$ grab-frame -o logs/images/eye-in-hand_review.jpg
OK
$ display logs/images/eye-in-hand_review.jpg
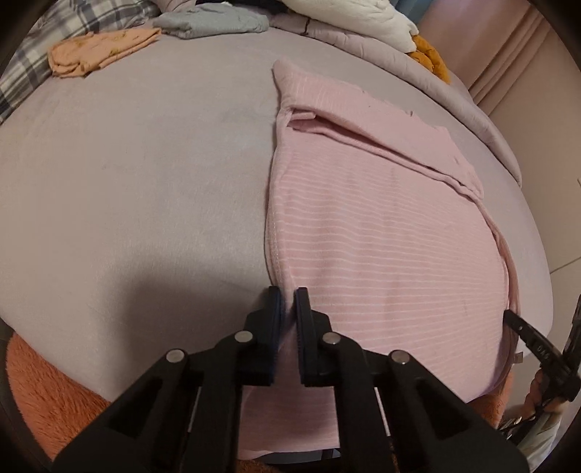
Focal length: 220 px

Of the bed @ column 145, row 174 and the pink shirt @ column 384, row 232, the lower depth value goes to the bed.
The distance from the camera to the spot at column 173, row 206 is 0.123m.
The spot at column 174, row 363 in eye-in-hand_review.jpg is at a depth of 0.060m.
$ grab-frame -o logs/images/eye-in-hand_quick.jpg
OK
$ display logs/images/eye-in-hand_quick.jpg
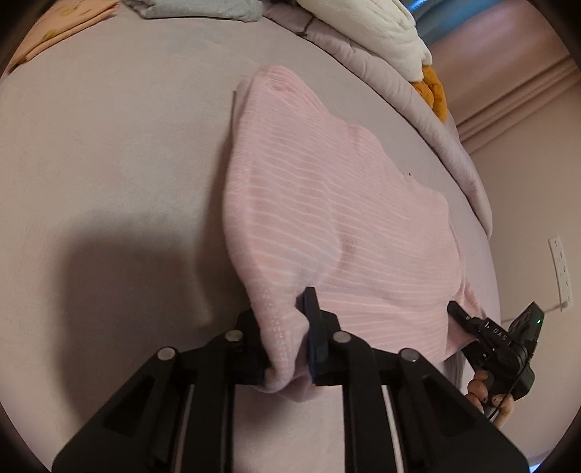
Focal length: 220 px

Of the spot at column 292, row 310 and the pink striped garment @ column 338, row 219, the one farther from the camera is the pink striped garment @ column 338, row 219.
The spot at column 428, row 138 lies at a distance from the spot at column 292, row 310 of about 0.638m.
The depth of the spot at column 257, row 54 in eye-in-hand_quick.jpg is 0.210m.
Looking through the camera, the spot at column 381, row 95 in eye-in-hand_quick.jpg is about 0.436m away.
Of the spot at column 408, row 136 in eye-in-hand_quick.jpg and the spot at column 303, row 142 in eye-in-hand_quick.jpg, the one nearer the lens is the spot at column 303, row 142 in eye-in-hand_quick.jpg.
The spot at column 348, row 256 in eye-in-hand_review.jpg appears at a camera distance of 0.137m.
